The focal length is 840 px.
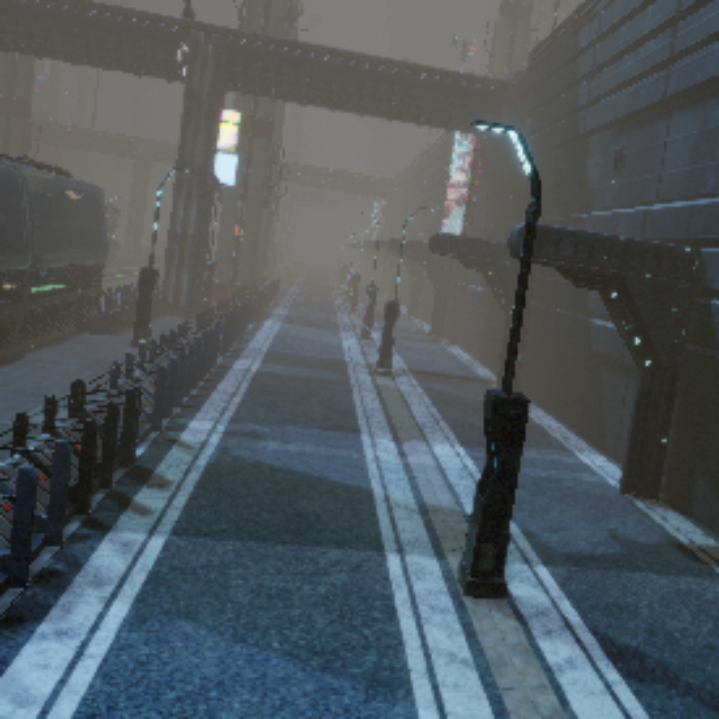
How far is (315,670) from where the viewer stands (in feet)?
26.7

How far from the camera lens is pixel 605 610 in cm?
1017

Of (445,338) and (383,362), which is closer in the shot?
(383,362)

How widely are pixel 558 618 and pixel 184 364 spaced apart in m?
11.3

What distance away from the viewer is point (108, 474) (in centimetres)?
1282

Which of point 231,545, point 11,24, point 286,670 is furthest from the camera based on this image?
point 11,24

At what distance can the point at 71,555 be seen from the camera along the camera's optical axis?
1035 centimetres

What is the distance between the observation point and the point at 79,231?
3200 cm

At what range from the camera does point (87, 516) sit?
1165cm

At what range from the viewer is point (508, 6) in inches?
2183

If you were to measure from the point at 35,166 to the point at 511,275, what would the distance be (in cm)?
1504

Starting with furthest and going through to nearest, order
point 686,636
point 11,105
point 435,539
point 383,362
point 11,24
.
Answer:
point 11,105, point 11,24, point 383,362, point 435,539, point 686,636

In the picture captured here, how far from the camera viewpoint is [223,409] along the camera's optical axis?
1956 cm

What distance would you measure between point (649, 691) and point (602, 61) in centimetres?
1909

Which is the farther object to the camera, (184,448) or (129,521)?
(184,448)

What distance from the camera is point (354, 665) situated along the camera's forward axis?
27.2ft

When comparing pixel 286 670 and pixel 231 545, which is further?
pixel 231 545

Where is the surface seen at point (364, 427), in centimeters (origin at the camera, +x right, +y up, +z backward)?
(24, -153, -1938)

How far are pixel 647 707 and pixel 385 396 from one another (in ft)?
53.2

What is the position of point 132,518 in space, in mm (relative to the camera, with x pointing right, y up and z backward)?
(-2927, -2108, -11778)

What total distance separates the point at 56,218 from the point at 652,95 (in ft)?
58.7

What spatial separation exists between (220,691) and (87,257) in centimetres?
2676

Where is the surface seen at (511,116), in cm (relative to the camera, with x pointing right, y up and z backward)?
(654, 1029, -3446)
